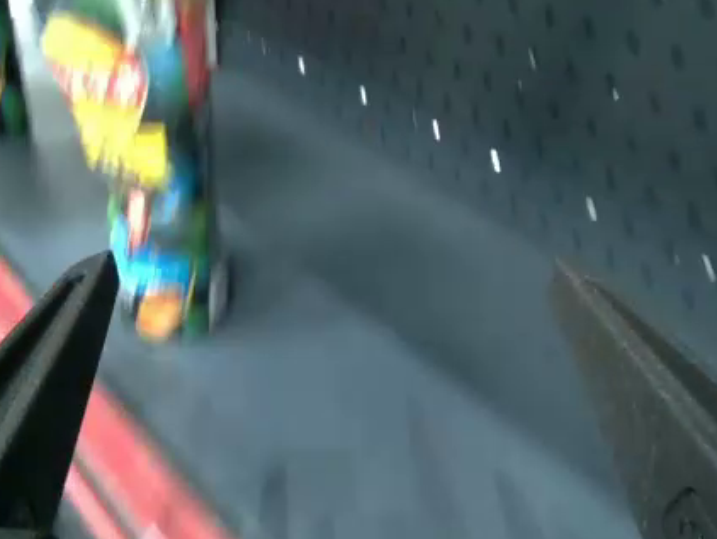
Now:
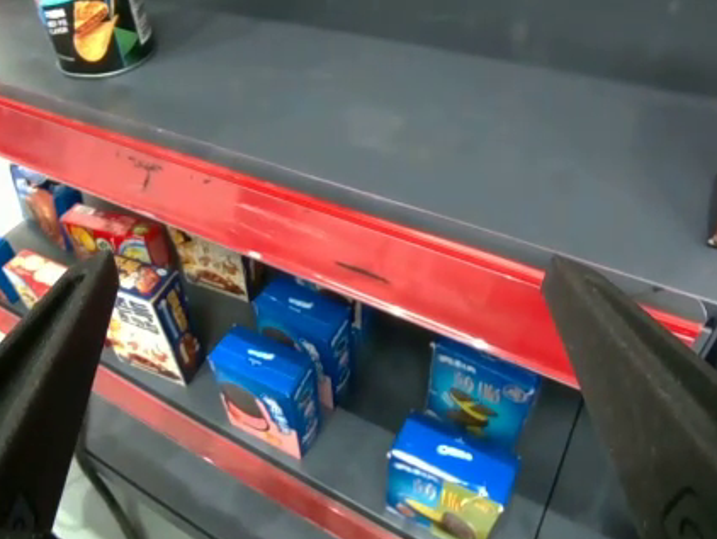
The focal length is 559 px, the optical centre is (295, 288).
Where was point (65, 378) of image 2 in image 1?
on the gripper
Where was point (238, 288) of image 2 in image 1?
hidden
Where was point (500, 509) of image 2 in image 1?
out of view
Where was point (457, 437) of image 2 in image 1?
out of view
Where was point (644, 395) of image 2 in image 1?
on the gripper
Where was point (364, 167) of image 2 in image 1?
out of view
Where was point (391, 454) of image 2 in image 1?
out of view
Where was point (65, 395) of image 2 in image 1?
on the gripper
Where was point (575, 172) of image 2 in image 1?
out of view
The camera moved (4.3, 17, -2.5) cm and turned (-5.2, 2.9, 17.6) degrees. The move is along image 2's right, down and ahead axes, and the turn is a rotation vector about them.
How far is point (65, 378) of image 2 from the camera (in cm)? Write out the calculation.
In image 1: it moves with the camera, so can't triangulate
Estimated depth: about 9.4 cm
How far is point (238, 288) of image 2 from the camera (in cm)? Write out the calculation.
In image 1: hidden, so can't triangulate
Estimated depth: about 74.8 cm
